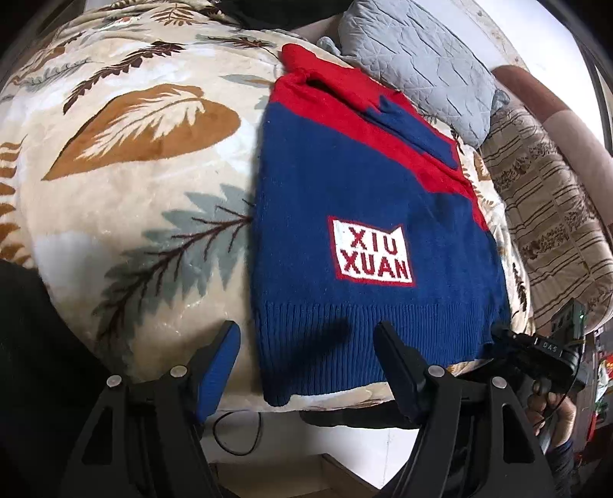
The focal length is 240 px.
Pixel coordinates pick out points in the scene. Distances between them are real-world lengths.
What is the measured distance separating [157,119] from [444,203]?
1.014 ft

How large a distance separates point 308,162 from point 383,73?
0.432 metres

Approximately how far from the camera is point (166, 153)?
0.400 ft

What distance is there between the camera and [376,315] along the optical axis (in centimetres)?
14.6

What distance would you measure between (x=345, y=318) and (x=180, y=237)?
0.340 feet

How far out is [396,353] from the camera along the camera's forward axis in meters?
0.087

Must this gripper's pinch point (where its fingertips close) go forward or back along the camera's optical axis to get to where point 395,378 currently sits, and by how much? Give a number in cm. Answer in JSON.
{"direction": "back", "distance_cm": 4.9}

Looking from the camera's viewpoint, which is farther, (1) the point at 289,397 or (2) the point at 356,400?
(2) the point at 356,400

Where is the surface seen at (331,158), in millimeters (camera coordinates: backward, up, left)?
(-194, 92, -23)

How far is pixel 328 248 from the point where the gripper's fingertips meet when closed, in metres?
0.048

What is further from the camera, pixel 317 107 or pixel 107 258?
pixel 317 107

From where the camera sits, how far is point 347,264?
0.482 ft

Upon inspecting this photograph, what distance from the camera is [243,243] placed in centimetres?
12.8

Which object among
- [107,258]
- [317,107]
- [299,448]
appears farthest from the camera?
[299,448]

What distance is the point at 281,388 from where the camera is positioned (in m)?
0.114

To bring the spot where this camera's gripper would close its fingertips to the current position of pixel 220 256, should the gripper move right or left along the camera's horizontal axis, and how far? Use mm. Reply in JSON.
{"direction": "left", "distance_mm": 45}

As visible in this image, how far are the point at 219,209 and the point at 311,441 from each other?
575 millimetres

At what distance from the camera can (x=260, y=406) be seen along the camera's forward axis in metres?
0.123

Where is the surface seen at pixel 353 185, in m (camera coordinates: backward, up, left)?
(-0.188, 0.065, -0.040)

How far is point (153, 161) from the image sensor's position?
4.57 inches

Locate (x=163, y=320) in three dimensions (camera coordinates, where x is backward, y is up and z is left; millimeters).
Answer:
(-100, -29, 71)

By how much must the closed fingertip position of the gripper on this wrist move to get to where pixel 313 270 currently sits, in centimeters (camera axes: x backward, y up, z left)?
(-0.4, 3.1, -0.4)

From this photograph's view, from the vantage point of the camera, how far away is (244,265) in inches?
4.92

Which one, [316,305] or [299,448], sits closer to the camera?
[316,305]

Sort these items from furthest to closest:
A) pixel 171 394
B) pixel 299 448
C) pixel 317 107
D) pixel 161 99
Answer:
pixel 299 448 → pixel 317 107 → pixel 161 99 → pixel 171 394

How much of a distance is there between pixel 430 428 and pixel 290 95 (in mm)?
288

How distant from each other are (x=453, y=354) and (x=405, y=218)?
0.456 ft
